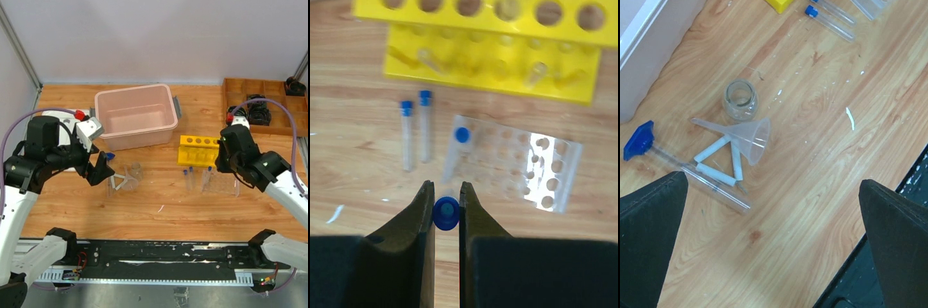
Fingertips to the funnel at (751, 137): how far?
approximately 0.222 m
